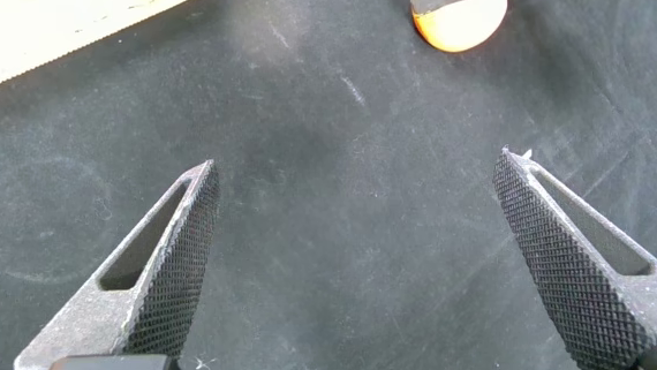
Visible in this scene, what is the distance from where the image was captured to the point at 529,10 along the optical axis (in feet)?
1.181

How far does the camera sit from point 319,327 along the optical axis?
248mm

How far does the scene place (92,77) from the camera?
0.238 metres

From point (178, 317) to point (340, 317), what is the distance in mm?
179

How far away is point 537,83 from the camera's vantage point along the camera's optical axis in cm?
34.5

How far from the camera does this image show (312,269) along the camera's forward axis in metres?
0.255

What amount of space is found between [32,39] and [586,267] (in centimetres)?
28.9

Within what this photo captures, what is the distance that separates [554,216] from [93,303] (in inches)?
4.04

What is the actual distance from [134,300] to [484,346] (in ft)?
0.909

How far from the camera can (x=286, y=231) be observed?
0.834 ft

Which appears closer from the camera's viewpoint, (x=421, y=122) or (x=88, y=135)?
(x=88, y=135)

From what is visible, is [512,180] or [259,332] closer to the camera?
[512,180]

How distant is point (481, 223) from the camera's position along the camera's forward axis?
0.299 m

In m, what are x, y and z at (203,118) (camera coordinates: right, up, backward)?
(-0.085, 0.046, -0.253)

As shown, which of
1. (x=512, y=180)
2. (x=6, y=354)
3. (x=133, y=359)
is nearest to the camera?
(x=133, y=359)

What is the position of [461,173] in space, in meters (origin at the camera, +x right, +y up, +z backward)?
(0.108, 0.009, -0.302)

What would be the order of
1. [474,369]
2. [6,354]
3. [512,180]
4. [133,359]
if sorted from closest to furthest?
[133,359], [512,180], [6,354], [474,369]

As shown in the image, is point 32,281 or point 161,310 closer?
point 161,310

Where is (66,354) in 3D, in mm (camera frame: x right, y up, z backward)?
(-46, -30, -64)

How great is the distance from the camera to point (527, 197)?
0.099 metres

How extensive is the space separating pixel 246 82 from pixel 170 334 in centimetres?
21.1

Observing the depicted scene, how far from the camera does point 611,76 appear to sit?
0.376 m

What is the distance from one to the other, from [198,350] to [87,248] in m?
0.091
